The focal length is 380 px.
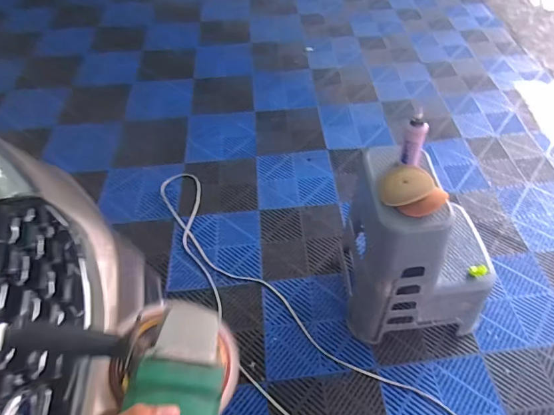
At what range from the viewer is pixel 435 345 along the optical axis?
1.36 m

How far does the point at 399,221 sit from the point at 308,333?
679mm

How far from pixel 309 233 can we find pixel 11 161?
1.12m

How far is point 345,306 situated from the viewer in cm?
148.9

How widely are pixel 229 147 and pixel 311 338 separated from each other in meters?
1.17

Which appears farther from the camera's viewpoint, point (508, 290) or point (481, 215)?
point (481, 215)

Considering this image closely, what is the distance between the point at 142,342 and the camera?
39.5 centimetres

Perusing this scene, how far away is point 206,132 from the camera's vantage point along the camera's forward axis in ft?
7.22

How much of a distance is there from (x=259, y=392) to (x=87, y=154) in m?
1.82

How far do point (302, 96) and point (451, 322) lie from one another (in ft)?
5.64

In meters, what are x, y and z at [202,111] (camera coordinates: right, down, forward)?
(-0.469, -0.614, 2.462)

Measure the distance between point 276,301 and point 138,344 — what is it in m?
1.18

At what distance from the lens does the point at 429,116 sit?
2289 millimetres

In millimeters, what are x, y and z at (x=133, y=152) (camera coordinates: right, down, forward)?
(-879, -339, 2417)

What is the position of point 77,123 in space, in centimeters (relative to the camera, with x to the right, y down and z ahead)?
(-121.1, -51.5, 242.2)

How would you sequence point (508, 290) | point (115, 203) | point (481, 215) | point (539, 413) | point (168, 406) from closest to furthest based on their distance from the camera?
point (168, 406) → point (539, 413) → point (508, 290) → point (481, 215) → point (115, 203)

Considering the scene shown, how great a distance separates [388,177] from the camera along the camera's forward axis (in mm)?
1020

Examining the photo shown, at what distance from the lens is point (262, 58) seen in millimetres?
2684

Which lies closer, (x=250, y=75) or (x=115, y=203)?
(x=115, y=203)

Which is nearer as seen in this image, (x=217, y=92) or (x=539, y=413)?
(x=539, y=413)

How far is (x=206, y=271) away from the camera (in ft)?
5.34

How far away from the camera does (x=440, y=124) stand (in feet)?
7.25

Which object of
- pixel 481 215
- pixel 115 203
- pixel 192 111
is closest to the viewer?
pixel 481 215
